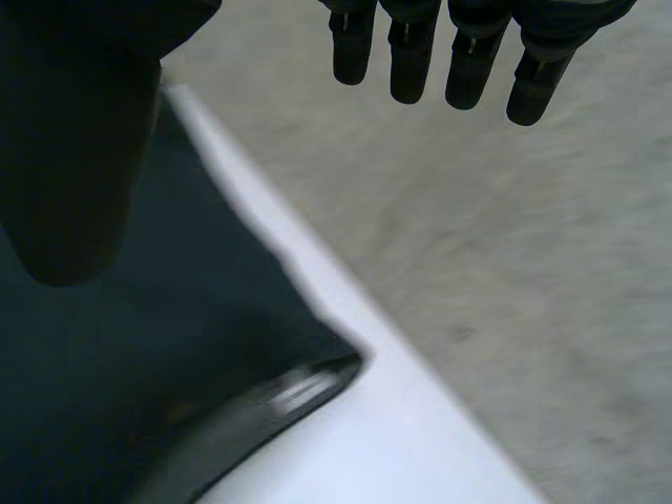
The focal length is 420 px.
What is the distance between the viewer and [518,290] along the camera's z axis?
0.539 metres

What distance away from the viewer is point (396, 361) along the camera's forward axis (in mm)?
543

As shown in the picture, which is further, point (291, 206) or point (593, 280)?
point (291, 206)

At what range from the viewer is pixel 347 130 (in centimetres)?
65.1

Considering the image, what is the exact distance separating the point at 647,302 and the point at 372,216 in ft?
1.184

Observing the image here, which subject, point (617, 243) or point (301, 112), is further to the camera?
point (301, 112)

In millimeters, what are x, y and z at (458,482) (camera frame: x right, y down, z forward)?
(130, 241, 423)

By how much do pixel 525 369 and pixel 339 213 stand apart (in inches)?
13.53

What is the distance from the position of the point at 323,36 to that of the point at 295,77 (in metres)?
0.079

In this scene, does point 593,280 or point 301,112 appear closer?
point 593,280

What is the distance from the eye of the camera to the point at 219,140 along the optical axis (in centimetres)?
73.4

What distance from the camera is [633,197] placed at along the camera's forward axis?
0.477 meters

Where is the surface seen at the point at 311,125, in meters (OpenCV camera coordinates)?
(-0.035, -0.203, 0.683)

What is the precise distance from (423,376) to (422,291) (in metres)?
0.118

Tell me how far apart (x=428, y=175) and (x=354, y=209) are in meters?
0.125

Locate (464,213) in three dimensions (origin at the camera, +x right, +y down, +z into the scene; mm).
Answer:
(182, -48, 569)

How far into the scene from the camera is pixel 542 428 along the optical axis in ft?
1.733

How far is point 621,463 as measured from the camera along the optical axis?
1.609ft

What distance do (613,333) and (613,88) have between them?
290mm

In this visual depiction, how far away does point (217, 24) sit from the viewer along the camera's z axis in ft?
2.553

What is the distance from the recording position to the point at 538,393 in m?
0.530
